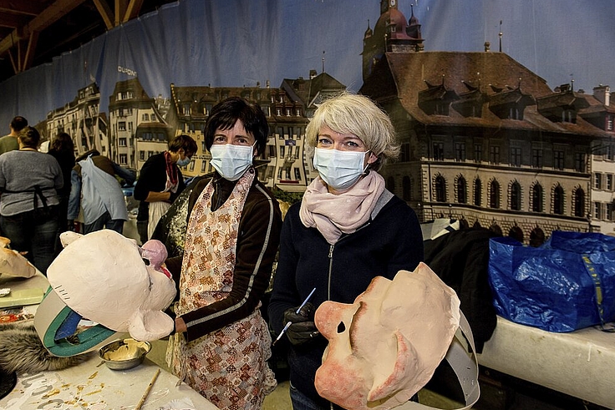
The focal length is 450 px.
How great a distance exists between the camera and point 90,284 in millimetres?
1115

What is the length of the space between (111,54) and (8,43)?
3992mm

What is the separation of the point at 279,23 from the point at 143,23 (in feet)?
6.75

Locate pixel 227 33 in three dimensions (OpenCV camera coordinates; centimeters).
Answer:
(-65, -139, 366)

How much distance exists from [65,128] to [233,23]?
4246 mm

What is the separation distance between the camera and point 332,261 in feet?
4.12

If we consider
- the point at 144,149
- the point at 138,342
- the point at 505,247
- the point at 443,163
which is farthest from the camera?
the point at 144,149

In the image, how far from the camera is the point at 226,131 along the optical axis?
1.60 meters

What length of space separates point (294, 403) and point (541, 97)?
1.73 meters

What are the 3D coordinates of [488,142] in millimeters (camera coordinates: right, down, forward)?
(923, -320, 2301)

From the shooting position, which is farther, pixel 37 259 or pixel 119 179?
pixel 119 179

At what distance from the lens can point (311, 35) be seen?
2997 millimetres

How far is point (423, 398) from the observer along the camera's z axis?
8.75ft

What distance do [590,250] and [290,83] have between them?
6.99 feet

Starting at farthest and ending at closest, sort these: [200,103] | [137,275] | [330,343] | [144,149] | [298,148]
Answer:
1. [144,149]
2. [200,103]
3. [298,148]
4. [137,275]
5. [330,343]

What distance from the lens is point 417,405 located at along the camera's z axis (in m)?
0.98

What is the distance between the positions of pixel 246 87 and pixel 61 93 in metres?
4.53

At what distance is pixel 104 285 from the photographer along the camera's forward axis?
1.12 meters

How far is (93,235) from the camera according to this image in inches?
46.8

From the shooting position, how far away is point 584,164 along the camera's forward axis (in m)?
2.03

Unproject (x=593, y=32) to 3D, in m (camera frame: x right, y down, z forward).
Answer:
(1.20, -0.73, 1.89)

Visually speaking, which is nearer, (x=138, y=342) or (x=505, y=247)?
(x=138, y=342)
